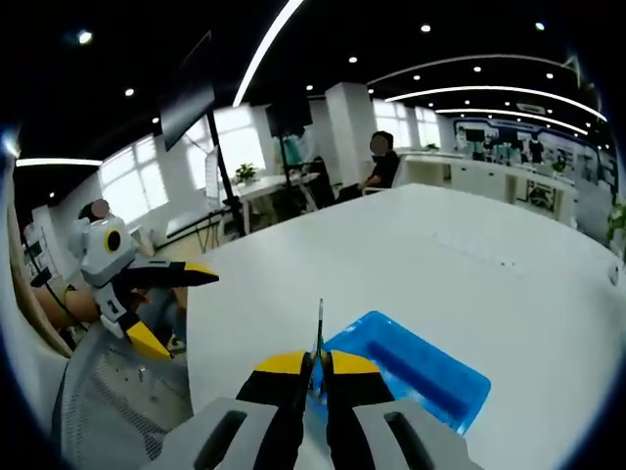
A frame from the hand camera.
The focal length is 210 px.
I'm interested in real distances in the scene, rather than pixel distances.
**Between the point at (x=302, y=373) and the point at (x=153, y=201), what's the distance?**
Close to 4.57 m.

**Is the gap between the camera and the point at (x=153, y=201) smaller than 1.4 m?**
No

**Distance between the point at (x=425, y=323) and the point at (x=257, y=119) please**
Somewhere around 4.61 m.

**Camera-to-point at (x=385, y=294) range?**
About 0.33 m.

